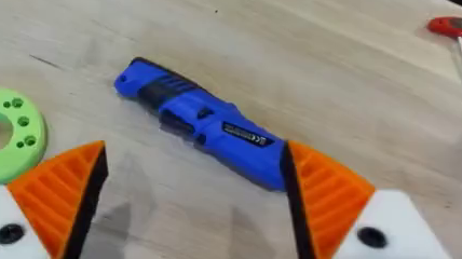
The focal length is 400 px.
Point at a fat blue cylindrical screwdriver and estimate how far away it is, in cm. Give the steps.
Location: (204, 123)
Endpoints: (193, 145), (221, 100)
Apparent size = sqrt((221 - 193)^2 + (145 - 100)^2) = 53 px
Physical size ≈ 5.1 cm
Distance = focal length * physical size / apparent size = 400 * 5.1 / 53 = 38.5 cm
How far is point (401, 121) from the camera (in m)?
0.465
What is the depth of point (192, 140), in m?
0.402
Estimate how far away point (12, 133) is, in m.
0.365
